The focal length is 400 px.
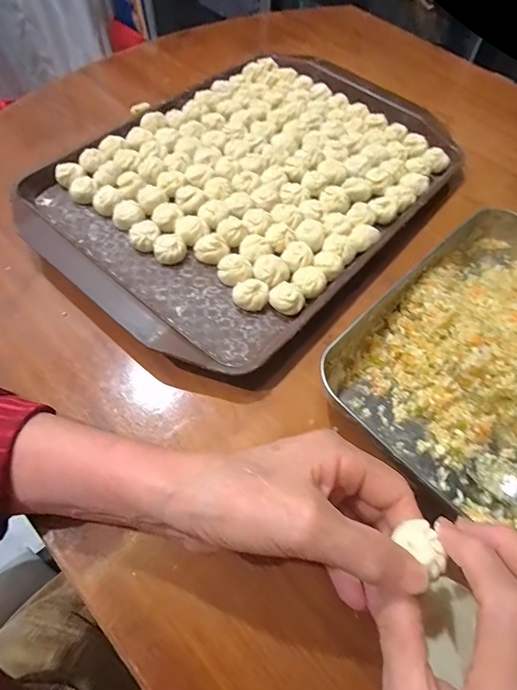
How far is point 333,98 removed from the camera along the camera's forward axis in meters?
0.484

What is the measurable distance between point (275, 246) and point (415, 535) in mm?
253

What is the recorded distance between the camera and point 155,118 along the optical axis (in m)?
0.437

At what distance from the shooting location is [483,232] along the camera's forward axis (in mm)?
376

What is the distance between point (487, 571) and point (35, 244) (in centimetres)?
38.6

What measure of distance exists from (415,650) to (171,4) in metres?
1.531

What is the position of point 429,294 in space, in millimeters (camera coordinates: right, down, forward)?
(137, -40, 321)

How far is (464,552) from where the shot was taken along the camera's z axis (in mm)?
178

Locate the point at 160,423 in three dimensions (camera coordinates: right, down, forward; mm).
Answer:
(-72, 58, 295)

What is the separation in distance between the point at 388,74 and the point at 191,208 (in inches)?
18.40

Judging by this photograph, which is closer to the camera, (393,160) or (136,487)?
(136,487)

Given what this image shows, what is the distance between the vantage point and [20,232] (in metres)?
0.347

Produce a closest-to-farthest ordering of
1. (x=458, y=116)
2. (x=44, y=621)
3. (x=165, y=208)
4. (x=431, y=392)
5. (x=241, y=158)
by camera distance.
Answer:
(x=431, y=392) < (x=165, y=208) < (x=241, y=158) < (x=44, y=621) < (x=458, y=116)

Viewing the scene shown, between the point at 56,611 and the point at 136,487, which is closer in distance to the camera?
the point at 136,487

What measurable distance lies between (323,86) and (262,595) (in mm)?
540

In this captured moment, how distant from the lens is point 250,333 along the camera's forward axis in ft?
1.067

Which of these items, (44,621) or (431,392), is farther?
(44,621)

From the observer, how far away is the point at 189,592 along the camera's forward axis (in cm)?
24.7

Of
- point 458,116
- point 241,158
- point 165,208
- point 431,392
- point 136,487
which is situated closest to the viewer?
point 136,487

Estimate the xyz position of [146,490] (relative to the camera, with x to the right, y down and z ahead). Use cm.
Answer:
(-5.4, 7.1, 19.6)

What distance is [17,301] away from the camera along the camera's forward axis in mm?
348

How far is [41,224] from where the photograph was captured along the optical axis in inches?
13.65

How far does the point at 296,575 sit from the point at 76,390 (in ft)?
0.662
